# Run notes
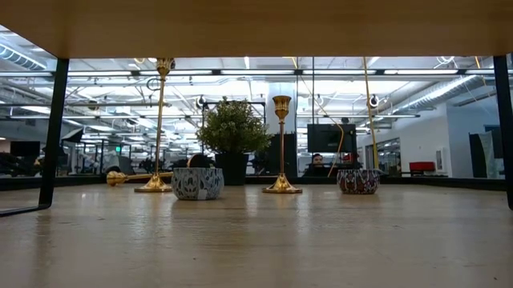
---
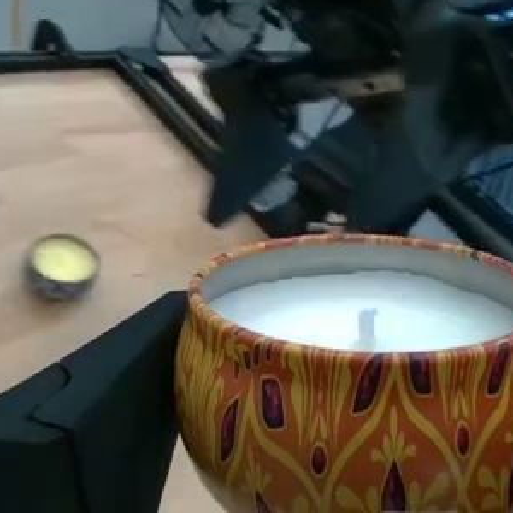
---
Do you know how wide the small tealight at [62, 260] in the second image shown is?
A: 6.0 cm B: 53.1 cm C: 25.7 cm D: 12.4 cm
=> A: 6.0 cm
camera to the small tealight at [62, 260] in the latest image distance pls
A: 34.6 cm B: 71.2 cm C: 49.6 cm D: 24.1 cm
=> C: 49.6 cm
